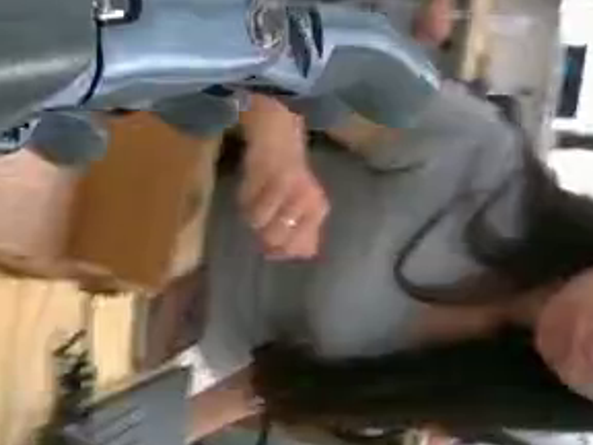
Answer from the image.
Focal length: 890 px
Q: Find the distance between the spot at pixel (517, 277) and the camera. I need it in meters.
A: 0.957 meters
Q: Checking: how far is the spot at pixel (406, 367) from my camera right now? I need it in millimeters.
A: 983 millimeters
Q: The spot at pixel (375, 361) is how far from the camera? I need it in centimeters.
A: 99.2 centimeters
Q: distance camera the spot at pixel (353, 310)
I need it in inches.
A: 38.6 inches
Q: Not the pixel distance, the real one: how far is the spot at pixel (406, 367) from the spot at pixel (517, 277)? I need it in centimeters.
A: 15.4 centimeters
